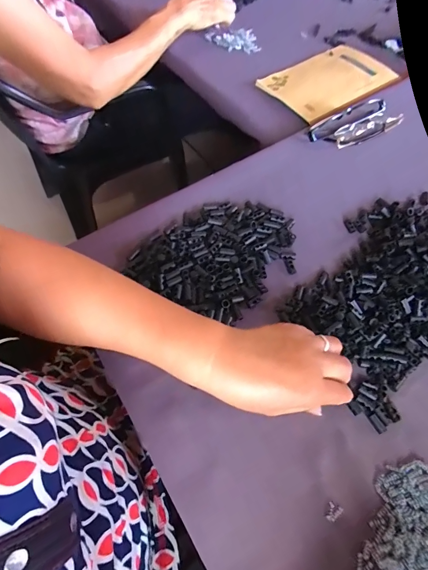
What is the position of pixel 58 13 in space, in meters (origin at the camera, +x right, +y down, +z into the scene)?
(-0.283, -0.495, 0.608)

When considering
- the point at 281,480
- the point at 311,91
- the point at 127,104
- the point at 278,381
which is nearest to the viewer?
the point at 278,381

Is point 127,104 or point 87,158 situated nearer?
point 127,104

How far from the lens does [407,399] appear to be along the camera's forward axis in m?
0.332

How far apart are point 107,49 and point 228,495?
653mm

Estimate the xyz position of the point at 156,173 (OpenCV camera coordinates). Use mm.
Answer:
(-149, -290, 870)

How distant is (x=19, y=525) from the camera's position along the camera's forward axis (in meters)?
0.174

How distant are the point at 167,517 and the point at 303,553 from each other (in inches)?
5.75

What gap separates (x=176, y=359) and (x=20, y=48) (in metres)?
0.509

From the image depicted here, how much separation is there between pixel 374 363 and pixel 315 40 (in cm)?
66.1

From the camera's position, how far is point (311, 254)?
40.9 cm

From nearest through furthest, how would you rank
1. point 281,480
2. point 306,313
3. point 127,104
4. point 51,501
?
point 51,501, point 281,480, point 306,313, point 127,104

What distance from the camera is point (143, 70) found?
57.9cm

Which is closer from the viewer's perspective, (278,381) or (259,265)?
(278,381)

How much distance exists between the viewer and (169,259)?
0.387 m

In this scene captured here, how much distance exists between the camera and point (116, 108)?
66.4cm

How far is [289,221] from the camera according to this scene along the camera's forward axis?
0.424m

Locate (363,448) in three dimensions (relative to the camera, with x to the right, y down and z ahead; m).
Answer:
(0.141, 0.154, 0.313)

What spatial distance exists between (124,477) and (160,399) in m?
0.072

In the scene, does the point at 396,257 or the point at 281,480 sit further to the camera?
the point at 396,257

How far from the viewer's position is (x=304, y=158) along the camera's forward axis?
1.577 ft

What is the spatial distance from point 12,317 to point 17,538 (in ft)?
0.515

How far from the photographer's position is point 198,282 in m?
0.378
